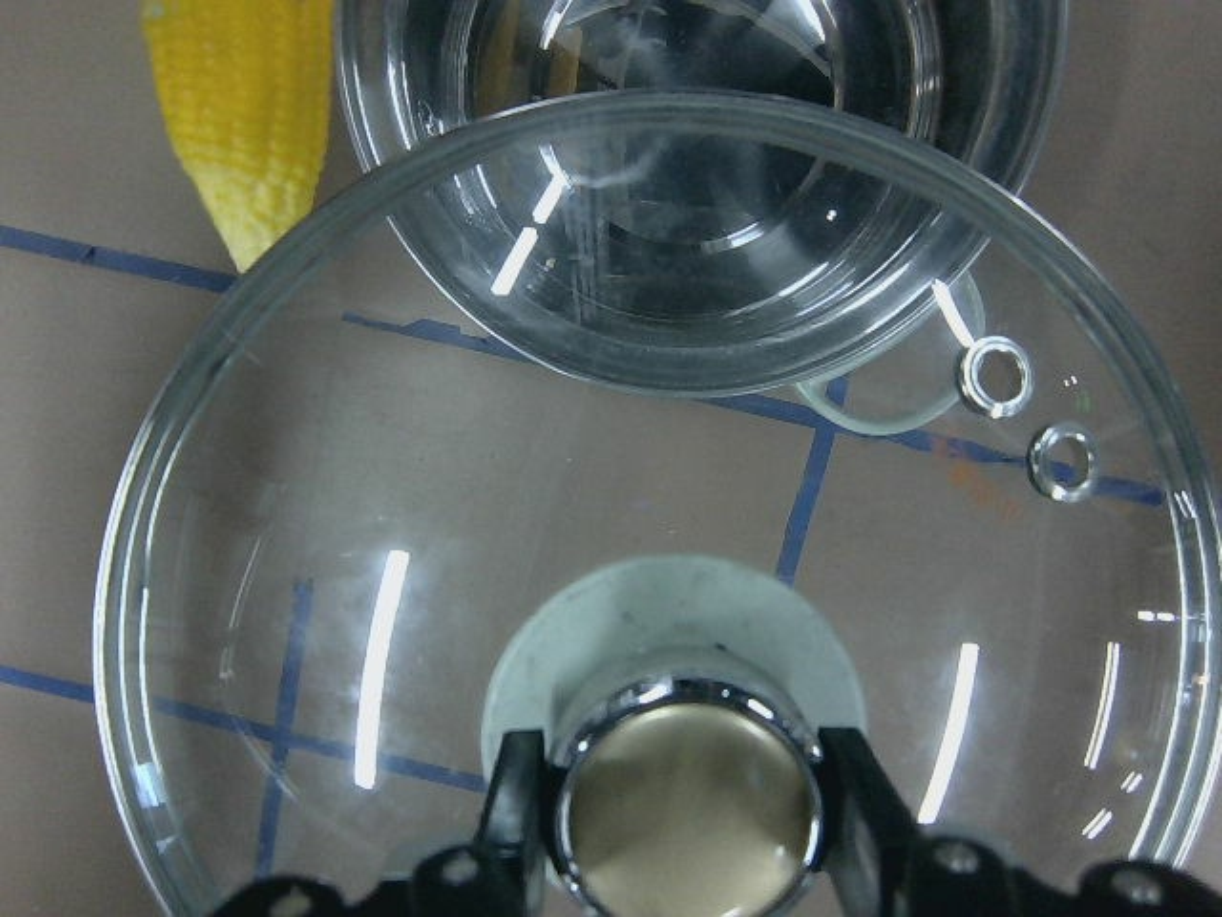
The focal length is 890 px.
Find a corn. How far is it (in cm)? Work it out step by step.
Pixel: (239, 65)
Endpoints: (168, 135), (327, 135)
Apparent size = 327 − 168 = 159 px
True size ≈ 5.6 cm
Depth = focal length × true size / apparent size = 890 × 5.6 / 159 = 31.3 cm
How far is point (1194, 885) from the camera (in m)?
0.103
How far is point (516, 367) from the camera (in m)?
0.447
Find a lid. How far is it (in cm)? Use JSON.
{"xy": [363, 488], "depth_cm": 46.0}
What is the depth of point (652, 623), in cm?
15.6
